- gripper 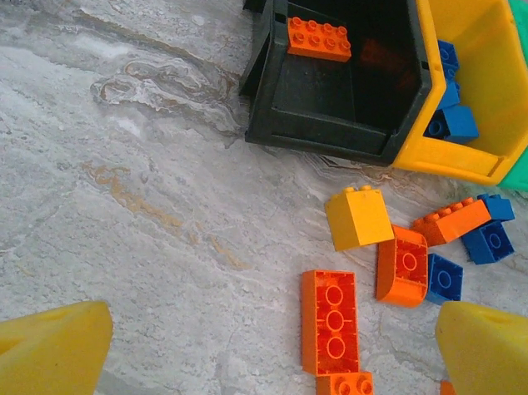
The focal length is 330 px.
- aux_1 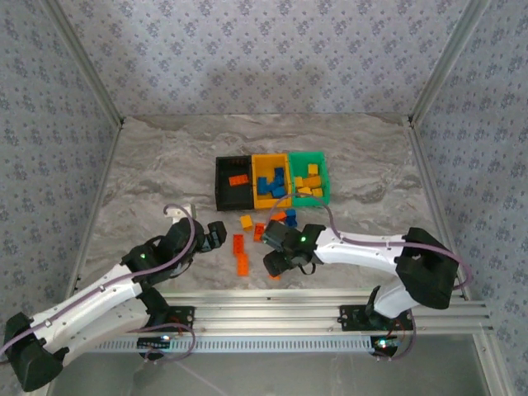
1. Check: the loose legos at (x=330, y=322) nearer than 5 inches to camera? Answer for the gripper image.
no
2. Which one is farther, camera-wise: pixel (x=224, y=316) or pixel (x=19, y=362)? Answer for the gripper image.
pixel (x=224, y=316)
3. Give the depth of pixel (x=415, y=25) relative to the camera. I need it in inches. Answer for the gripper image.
9.4
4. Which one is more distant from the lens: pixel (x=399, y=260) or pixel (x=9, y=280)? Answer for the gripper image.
pixel (x=399, y=260)
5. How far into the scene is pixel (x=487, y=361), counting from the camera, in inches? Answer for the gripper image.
2.8
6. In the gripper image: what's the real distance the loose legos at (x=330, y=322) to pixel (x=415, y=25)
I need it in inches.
8.8
